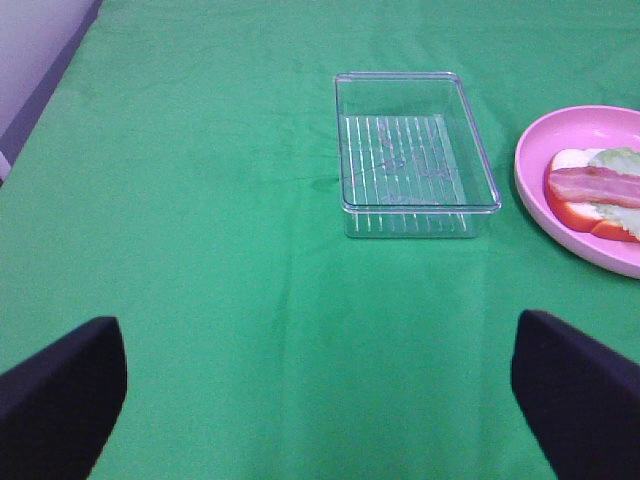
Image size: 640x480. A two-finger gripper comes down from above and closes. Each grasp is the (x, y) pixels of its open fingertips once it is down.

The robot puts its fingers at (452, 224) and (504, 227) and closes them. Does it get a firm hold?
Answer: No

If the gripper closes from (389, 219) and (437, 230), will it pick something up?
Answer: No

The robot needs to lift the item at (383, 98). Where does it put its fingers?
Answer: [[445, 158], [491, 161]]

